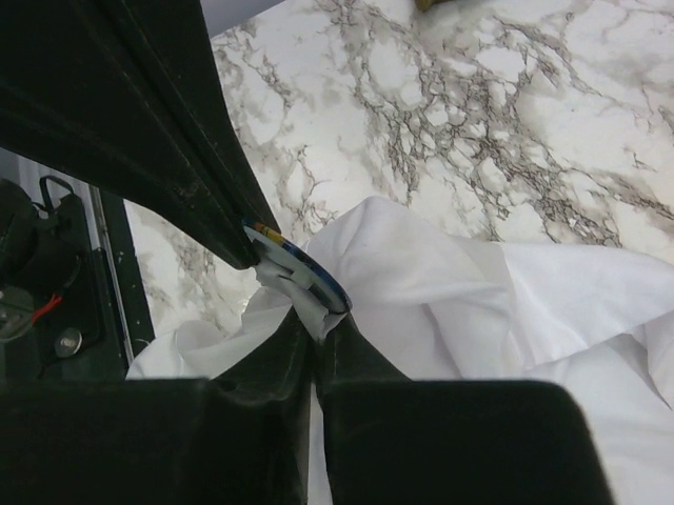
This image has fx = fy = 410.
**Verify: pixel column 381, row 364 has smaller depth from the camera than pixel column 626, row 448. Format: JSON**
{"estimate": true}

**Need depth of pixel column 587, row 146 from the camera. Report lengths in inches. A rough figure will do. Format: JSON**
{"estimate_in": 15}

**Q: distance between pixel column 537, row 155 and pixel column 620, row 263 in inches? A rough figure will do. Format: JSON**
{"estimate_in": 5}

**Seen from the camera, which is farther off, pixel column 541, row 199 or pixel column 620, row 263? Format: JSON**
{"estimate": "pixel column 541, row 199"}

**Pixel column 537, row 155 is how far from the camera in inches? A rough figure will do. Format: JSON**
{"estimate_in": 16}

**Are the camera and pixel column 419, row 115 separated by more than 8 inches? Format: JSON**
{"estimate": true}

